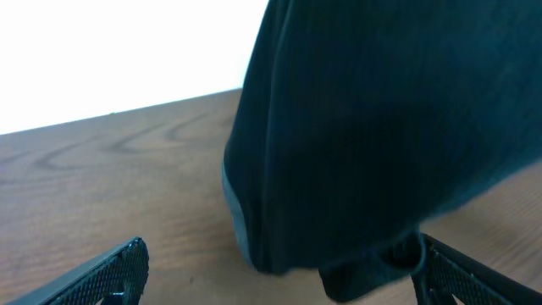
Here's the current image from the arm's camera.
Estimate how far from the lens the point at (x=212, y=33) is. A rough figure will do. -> 50 cm.
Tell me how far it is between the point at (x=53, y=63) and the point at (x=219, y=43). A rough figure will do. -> 27 cm.
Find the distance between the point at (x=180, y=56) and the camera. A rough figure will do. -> 51 cm.
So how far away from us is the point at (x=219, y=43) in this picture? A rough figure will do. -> 52 cm.
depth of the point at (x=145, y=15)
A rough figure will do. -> 45 cm.
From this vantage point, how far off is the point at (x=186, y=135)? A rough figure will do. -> 50 cm.
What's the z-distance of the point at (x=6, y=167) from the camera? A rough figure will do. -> 43 cm.
